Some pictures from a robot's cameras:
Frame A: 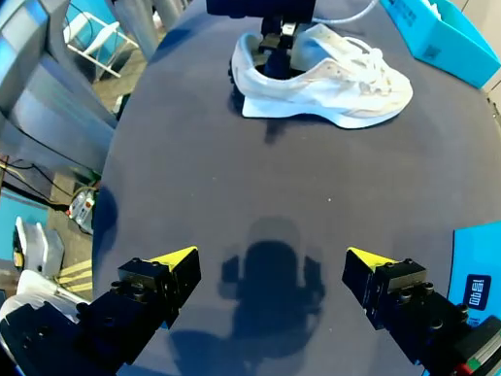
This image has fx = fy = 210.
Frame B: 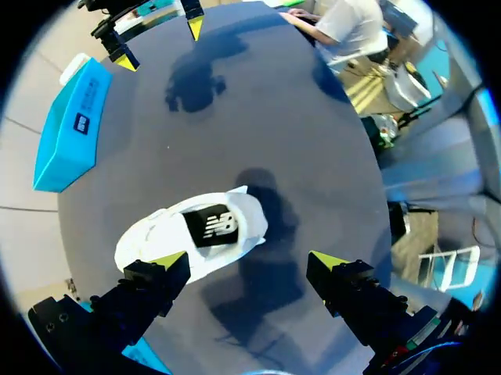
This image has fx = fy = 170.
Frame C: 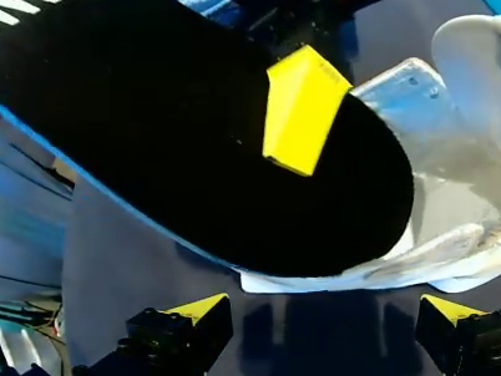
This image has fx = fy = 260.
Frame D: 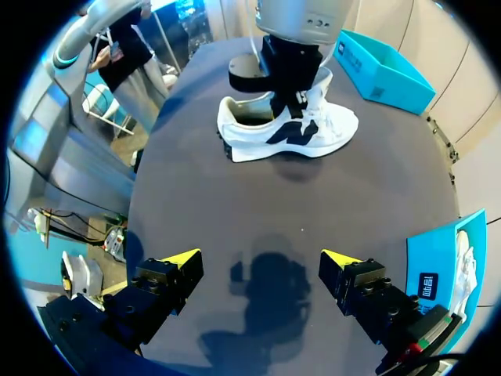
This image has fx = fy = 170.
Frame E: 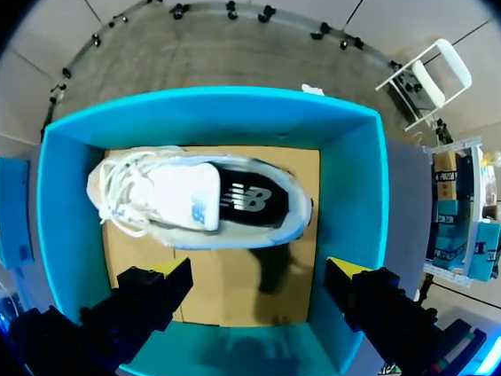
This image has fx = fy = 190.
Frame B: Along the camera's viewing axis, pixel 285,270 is 254 millimetres out.
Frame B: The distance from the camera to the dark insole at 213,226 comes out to 222 millimetres.
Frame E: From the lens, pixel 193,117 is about 162 millimetres away.
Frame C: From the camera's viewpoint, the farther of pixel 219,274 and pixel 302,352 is pixel 219,274.
